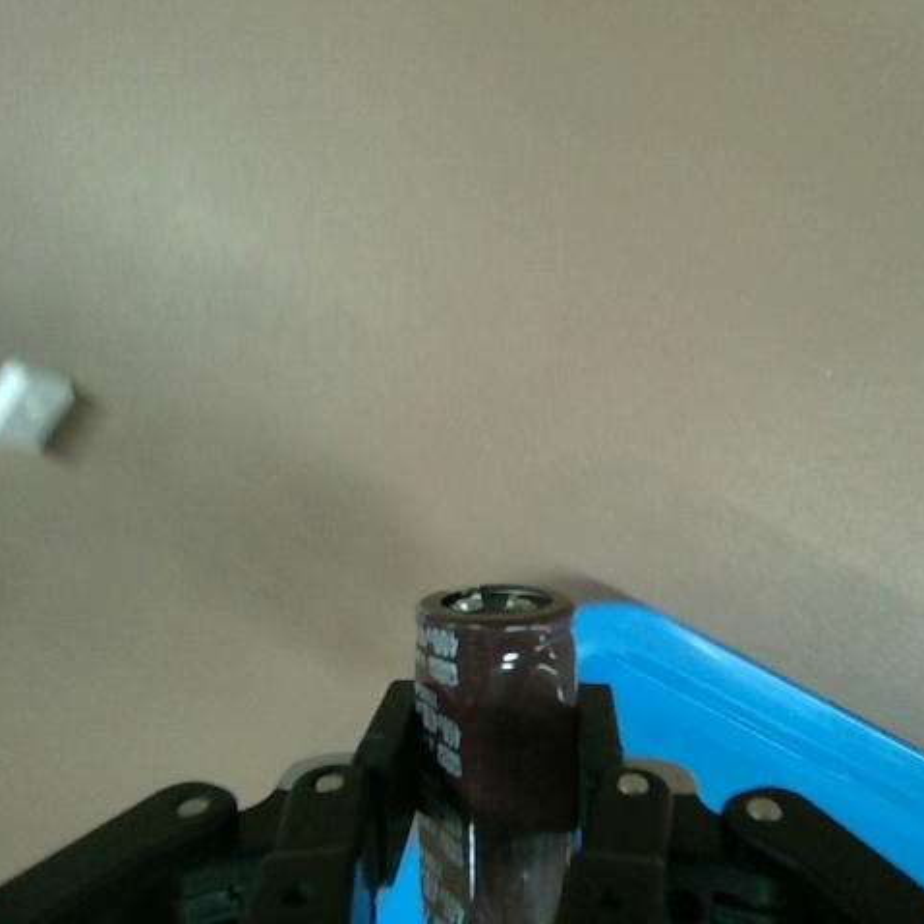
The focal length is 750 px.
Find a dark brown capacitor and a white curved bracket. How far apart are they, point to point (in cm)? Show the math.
Dark brown capacitor: at (493, 652), depth ≈ 12.7 cm
White curved bracket: at (26, 401), depth ≈ 23.7 cm
Gap in the image plane ≈ 16.5 cm
Depth gap = 23.7 − 12.7 = 11.0 cm
Straight-line distance = √(gap in the image plane² + depth gap²) = √(16.5² + 11.0²) = 19.8 cm
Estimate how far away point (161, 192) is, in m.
0.256
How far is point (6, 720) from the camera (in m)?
0.258
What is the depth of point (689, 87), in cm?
26.0
